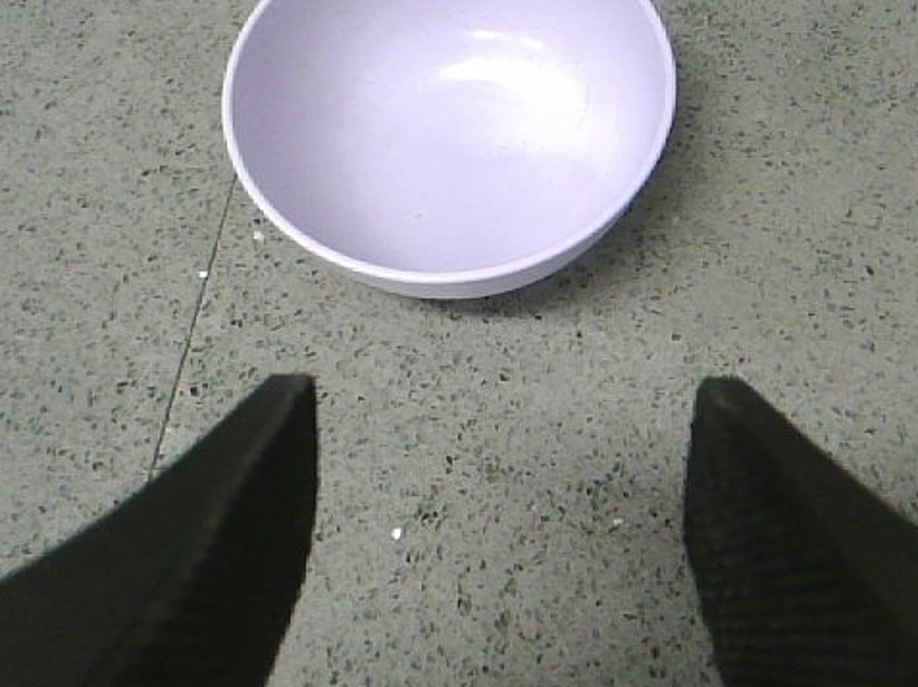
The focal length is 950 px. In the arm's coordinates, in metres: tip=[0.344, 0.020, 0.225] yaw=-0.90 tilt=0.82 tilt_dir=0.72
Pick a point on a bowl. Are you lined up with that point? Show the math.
Bowl: pixel (451, 95)
Where the gripper would land if lowered straight down: (528, 573)
Gap right in the picture ≈ -0.027 m
Gap up in the picture ≈ 0.158 m
Picture right, in the arm's axes = (cos(yaw), sin(yaw)) = (cos(-0.90), sin(-0.90)) = (0.622, -0.783)
Picture up, in the arm's axes = (-sin(yaw), cos(yaw)) = (0.783, 0.622)
Move = gap right × picture right + gap up × picture up = -0.027 × (0.622, -0.783) + 0.158 × (0.783, 0.622) = (0.107, 0.119) m
New position = tip + move = (0.344, 0.020) + (0.107, 0.119) = (0.451, 0.139) m
Length of the move = √(0.107² + 0.119²) = 0.160 m
Lined up (within 0.02 m)? 0.160 ≥ 0.02, so no
